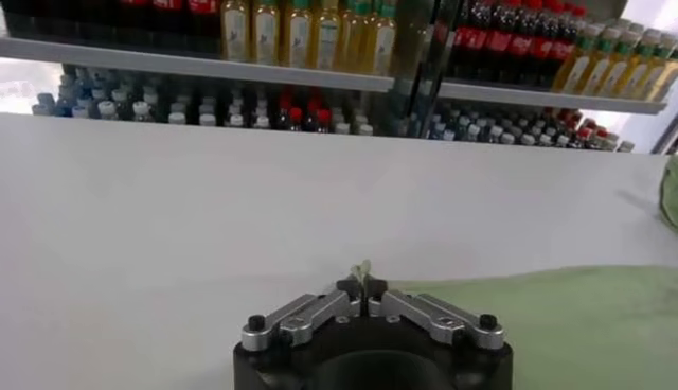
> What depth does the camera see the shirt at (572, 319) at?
Around 23.0 cm.
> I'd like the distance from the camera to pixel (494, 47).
That's 93.9 cm.
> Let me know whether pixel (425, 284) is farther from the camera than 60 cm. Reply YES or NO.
NO
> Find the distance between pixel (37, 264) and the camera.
Estimated at 20.2 cm.
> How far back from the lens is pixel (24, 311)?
It's roughly 17.8 cm from the lens.
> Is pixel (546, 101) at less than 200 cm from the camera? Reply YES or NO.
YES
